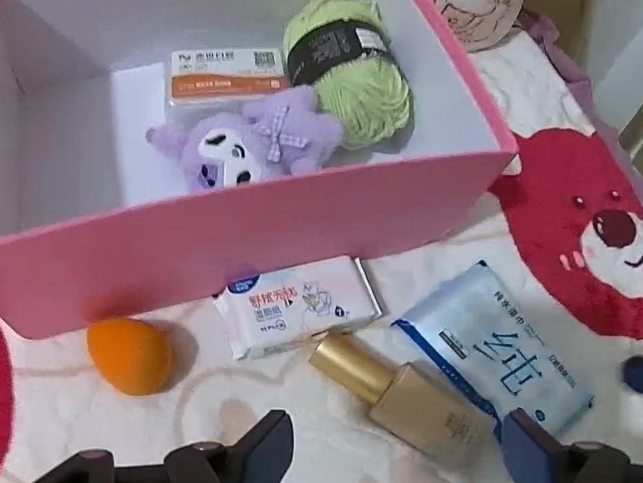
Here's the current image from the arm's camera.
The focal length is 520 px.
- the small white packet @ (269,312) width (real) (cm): 4.4
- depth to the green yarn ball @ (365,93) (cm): 30.3
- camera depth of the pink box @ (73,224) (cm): 17.1
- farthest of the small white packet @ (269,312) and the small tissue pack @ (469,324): small tissue pack
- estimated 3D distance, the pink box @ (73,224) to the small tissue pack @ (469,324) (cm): 23.5
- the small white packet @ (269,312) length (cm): 8.8
